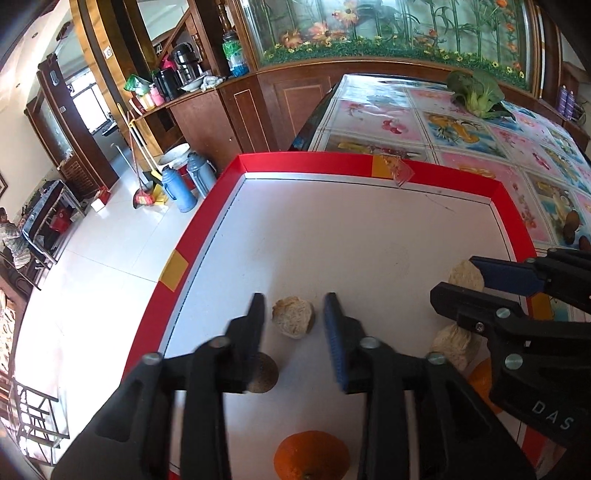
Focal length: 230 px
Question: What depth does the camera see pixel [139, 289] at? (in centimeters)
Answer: 117 cm or so.

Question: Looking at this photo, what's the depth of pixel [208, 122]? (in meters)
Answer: About 1.20 m.

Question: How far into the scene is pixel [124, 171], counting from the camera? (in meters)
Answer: 2.59 m.

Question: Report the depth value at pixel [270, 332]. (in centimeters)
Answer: Close to 12 cm.

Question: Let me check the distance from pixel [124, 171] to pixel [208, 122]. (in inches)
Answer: Just about 97 in.

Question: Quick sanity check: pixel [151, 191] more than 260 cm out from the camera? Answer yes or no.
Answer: No

